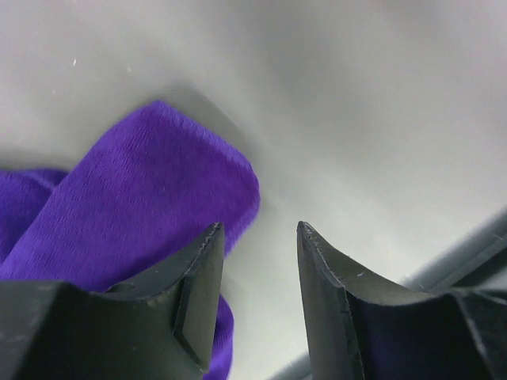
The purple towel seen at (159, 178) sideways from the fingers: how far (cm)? 4.9 cm to the left
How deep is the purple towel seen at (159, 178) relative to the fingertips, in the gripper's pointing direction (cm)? 2.0 cm
